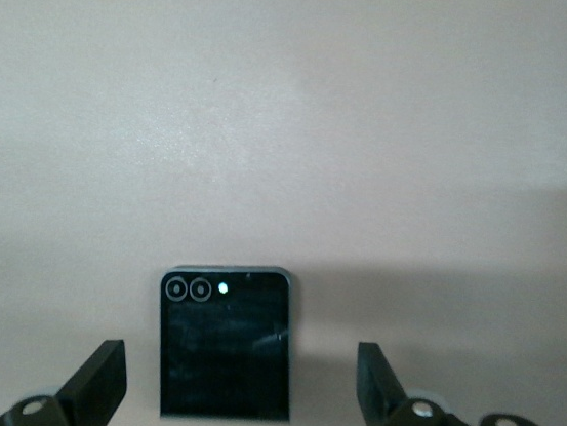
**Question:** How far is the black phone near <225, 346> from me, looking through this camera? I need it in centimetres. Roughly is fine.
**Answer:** 22 centimetres

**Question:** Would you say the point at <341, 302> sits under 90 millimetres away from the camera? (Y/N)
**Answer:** N

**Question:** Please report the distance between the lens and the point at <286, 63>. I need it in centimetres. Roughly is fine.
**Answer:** 23 centimetres

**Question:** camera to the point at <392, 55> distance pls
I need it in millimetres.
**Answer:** 224 millimetres

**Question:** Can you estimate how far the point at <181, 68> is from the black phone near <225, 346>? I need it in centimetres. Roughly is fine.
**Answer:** 16 centimetres

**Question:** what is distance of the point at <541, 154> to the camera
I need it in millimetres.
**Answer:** 221 millimetres

